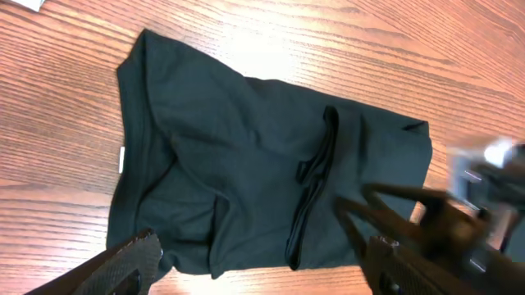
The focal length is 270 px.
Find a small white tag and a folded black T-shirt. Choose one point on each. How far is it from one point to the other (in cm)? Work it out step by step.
Small white tag: at (121, 160), depth ≈ 26.6 cm
Folded black T-shirt: at (245, 164), depth ≈ 30.5 cm
Difference in the image plane ≈ 12.2 cm
Depth difference = 30.5 − 26.6 = 3.9 cm
Distance = √(difference in the image plane² + depth difference²) = √(12.2² + 3.9²) = 12.8 cm
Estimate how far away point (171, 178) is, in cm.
28.0
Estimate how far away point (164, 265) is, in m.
0.289
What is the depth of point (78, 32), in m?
0.235
